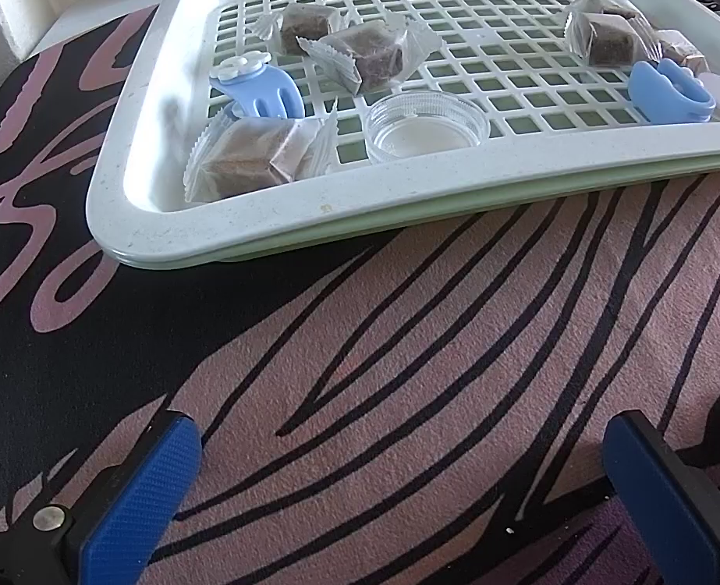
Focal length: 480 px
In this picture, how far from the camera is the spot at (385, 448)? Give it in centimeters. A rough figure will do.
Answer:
11 centimeters from the camera.
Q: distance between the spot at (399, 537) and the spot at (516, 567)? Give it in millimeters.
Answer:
Best guess: 28 millimeters.
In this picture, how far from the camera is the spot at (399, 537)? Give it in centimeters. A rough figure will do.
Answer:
I'd say 10 centimeters.
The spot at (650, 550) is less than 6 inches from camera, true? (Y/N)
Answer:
Y.
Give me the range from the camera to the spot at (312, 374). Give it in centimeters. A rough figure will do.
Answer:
It's roughly 12 centimeters from the lens.
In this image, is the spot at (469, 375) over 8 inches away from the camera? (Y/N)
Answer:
N.
